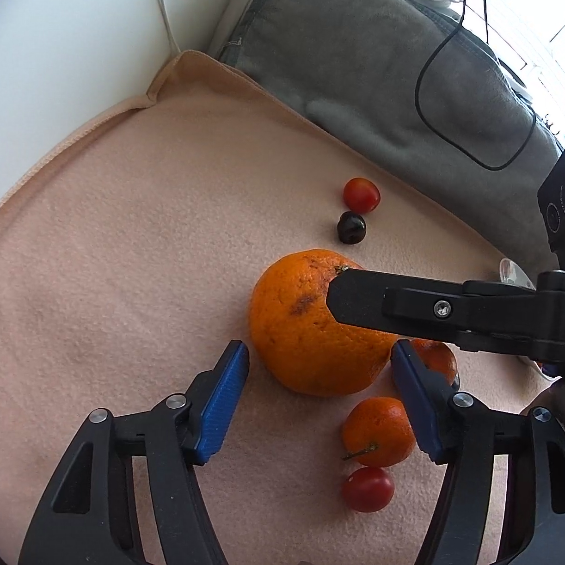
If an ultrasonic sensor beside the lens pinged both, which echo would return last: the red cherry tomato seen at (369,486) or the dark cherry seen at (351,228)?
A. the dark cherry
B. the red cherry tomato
A. the dark cherry
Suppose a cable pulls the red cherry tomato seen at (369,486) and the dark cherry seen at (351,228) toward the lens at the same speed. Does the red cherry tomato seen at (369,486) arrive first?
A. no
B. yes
B. yes
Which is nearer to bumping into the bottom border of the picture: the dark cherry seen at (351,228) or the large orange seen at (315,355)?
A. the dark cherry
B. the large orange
B. the large orange
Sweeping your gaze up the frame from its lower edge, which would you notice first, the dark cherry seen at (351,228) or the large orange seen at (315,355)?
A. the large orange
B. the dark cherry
A. the large orange
